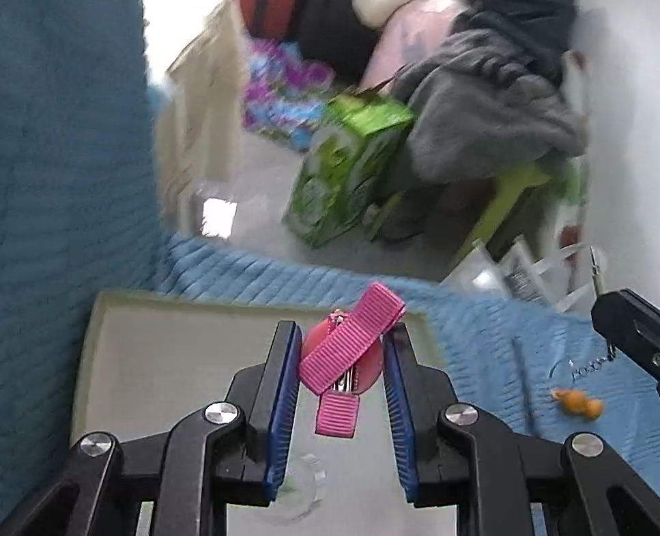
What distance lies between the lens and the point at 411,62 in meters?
0.96

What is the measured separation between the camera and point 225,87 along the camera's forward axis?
0.70m

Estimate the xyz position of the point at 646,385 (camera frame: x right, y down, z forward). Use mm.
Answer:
(487, 198, 501)

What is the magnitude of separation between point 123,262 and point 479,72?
699 millimetres

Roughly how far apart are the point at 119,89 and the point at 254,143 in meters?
1.00

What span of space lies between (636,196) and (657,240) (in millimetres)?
117

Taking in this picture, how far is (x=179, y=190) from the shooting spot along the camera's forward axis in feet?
1.83

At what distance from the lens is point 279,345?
4.29 inches

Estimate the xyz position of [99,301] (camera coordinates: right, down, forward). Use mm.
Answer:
(-152, 25, 249)

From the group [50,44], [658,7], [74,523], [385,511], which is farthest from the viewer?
[658,7]

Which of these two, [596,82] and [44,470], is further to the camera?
[596,82]

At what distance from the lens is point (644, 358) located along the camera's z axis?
117 millimetres

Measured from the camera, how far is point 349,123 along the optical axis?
770 millimetres

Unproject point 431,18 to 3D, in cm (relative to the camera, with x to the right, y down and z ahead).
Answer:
(24.6, -60.2, 87.1)

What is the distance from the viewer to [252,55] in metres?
1.28

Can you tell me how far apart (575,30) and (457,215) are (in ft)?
2.18

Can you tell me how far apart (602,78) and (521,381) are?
2.756ft

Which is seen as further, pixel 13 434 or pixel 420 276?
pixel 420 276

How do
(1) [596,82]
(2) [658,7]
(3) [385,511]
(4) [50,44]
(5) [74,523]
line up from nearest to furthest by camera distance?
1. (5) [74,523]
2. (4) [50,44]
3. (3) [385,511]
4. (2) [658,7]
5. (1) [596,82]

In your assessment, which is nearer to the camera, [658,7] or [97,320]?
[97,320]

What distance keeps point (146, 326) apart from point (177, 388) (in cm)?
5.3

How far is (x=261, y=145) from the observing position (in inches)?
47.27

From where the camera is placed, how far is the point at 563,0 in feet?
2.64
